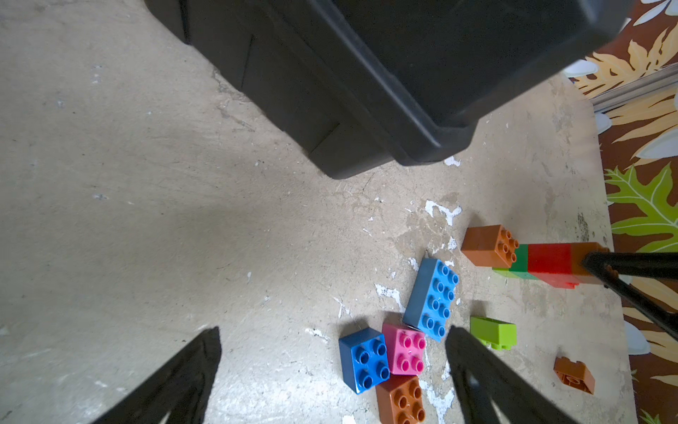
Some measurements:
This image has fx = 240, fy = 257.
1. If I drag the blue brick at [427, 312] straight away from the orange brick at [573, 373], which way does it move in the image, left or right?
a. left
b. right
a
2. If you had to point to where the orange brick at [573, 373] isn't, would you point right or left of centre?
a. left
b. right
a
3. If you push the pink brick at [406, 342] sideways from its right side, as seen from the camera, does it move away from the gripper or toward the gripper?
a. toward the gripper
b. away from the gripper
a
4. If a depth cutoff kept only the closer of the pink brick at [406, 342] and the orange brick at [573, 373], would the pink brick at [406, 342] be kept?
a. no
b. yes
b
